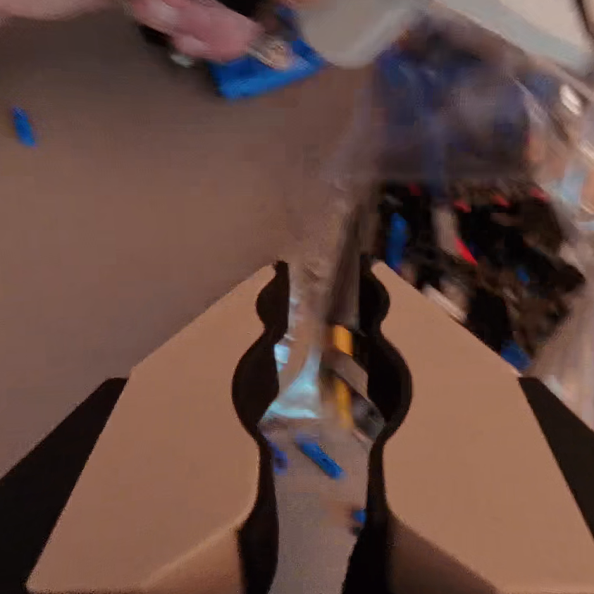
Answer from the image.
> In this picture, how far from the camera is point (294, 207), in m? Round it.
about 0.25 metres
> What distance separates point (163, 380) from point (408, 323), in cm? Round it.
about 5 centimetres
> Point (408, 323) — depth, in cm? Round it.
about 11 centimetres
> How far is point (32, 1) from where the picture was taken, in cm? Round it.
about 18 centimetres
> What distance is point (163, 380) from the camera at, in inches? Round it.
about 4 inches
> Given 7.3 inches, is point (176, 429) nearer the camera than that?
yes
